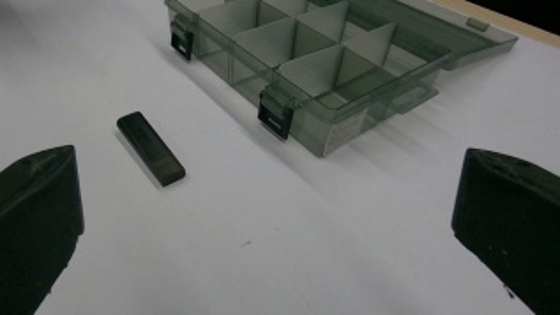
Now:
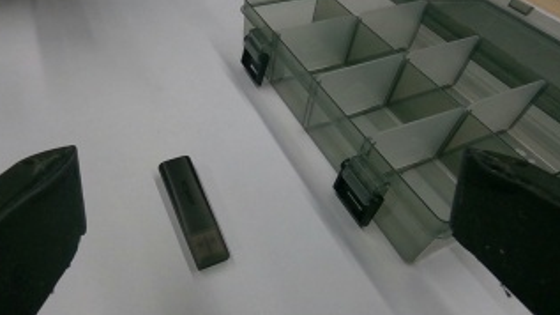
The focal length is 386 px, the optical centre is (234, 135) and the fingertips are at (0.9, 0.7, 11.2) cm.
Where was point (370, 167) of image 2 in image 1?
[279, 90]
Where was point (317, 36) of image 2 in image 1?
[229, 14]
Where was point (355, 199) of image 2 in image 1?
[275, 120]
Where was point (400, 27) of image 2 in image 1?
[292, 2]
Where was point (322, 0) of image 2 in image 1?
out of view
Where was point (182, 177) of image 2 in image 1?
[138, 126]
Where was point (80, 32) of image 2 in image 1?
[24, 40]
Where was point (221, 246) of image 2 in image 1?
[178, 167]
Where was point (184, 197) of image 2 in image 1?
[142, 139]
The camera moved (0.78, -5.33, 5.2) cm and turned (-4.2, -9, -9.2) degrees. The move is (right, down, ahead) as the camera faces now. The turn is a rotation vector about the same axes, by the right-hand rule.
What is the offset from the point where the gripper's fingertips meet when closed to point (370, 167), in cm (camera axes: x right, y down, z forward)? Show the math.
In image 1: (279, 90)
Lens distortion: small
Corrected for the turn = (279, 90) rotated by (4.2, 9, 9.2) degrees = (352, 72)
Disparity in y = 72 - 167 = -95 px
Pixels from centre = 72 - 135 = -63 px
Depth = (focal length × move down - pixels from centre × move ahead) / disparity = (386 × (-5.33) - (-63) × 5.2) / (-95) = (-2057.38 - (-327.6)) / (-95) = -1729.78 / (-95) = 18.2 cm
Right of the camera = (x - centre x) × depth / focal length = (370 - 234) × 18.2 / 386 = 6.4 cm
Down from the camera = (y - centre y) × depth / focal length = (167 - 135) × 18.2 / 386 = 1.5 cm
Offset = (right, down, depth) - fingertips = (6.4, 1.5, 18.2) - (0.9, 0.7, 11.2) = (5.5, 0.8, 7.0) cm
Between the fingers? no
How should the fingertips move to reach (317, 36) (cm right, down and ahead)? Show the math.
In image 1: (229, 14)
Lens distortion: small
Corrected for the turn = (229, 14) rotated by (4.2, 9, 9.2) degrees = (313, -14)
Disparity in y = -14 - 36 = -50 px
Pixels from centre = -14 - 135 = -149 px
Depth = (focal length × move down - pixels from centre × move ahead) / disparity = (386 × (-5.33) - (-149) × 5.2) / (-50) = (-2057.38 - (-774.8)) / (-50) = -1282.58 / (-50) = 25.7 cm
Right of the camera = (x - centre x) × depth / focal length = (317 - 234) × 25.7 / 386 = 5.5 cm
Down from the camera = (y - centre y) × depth / focal length = (36 - 135) × 25.7 / 386 = -6.6 cm
Offset = (right, down, depth) - fingertips = (5.5, -6.6, 25.7) - (0.9, 0.7, 11.2) = (4.6, -7.3, 14.5) cm
Between the fingers? no
